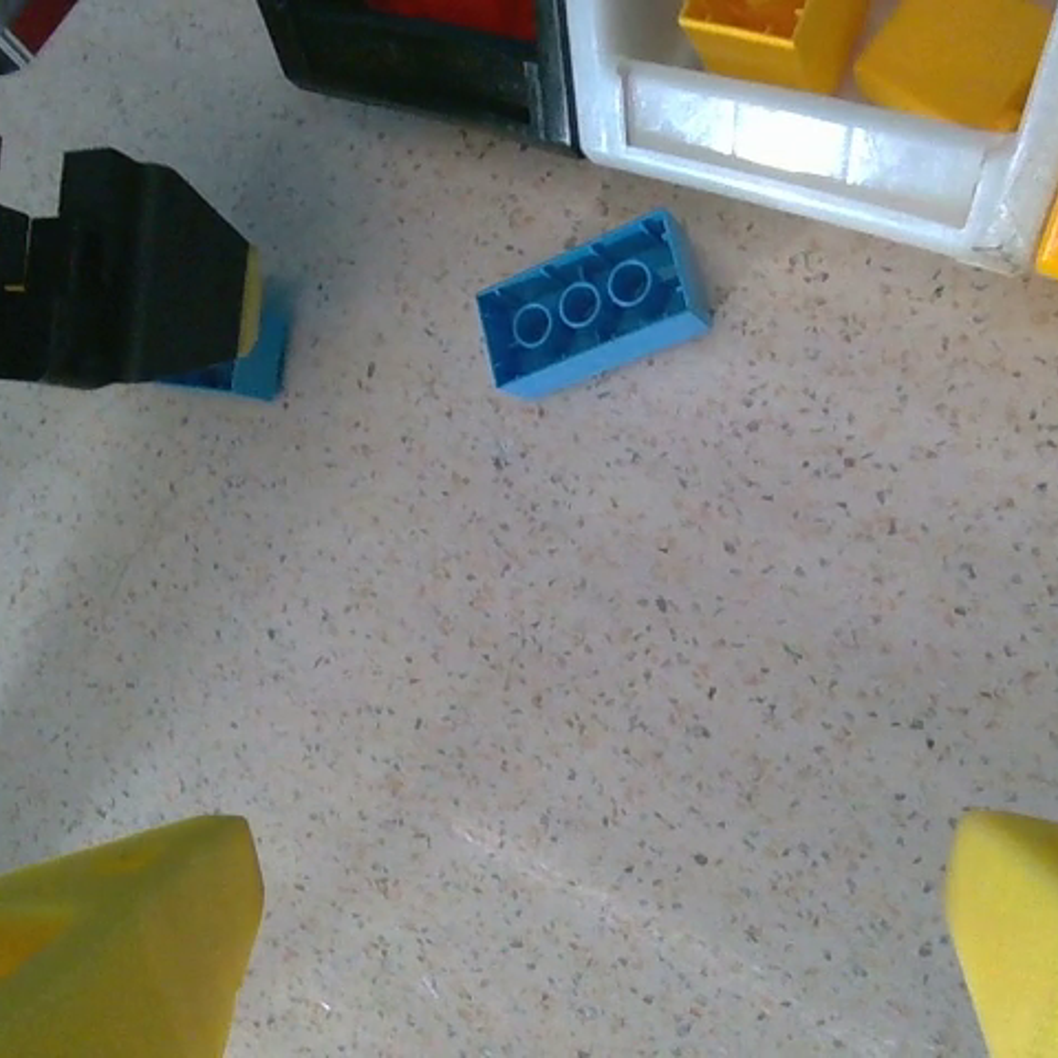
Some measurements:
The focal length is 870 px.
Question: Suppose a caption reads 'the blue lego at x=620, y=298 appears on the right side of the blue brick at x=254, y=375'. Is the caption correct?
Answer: yes

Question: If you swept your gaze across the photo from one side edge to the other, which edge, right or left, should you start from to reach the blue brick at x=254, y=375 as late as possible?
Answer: right

